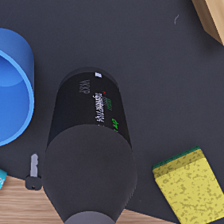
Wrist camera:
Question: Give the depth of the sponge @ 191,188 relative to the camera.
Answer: 36.5 cm

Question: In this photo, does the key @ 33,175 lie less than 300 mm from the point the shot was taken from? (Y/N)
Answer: N

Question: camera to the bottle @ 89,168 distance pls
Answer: 19.5 cm

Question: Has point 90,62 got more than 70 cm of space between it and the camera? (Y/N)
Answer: N

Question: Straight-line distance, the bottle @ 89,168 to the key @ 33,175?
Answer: 19.7 cm

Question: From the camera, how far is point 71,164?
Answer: 19.8 cm

